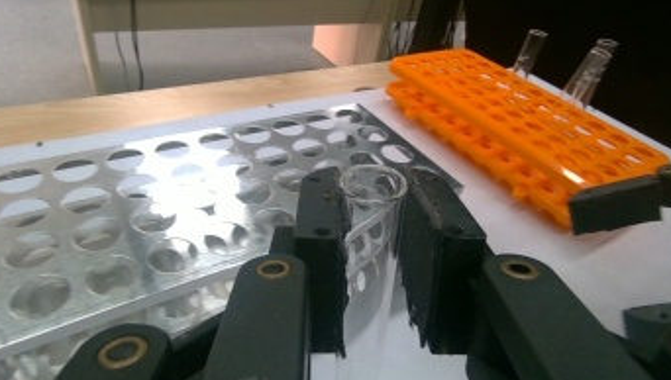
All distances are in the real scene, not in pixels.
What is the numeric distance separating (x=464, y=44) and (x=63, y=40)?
1.860 metres

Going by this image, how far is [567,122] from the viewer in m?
0.393

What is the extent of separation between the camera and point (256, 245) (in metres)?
0.182

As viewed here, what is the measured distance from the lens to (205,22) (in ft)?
4.796

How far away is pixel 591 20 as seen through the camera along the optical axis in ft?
3.546

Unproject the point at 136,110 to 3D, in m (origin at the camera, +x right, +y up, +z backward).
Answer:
(-0.197, 0.078, -0.416)

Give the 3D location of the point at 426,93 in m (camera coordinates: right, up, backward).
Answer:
(0.087, 0.093, -0.413)

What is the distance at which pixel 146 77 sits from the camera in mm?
1824

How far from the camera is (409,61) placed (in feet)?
1.473

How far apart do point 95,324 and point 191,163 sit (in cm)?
9.4

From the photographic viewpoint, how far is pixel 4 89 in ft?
5.308

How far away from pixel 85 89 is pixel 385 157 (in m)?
1.833

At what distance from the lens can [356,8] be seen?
168.9 cm

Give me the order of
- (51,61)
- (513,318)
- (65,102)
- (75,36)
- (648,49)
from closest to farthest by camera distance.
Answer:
(513,318)
(65,102)
(648,49)
(51,61)
(75,36)

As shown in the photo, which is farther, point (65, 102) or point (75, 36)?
point (75, 36)

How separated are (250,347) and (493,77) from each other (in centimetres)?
45.2

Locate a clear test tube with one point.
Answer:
(367, 286)

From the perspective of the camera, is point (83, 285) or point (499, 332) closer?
point (499, 332)
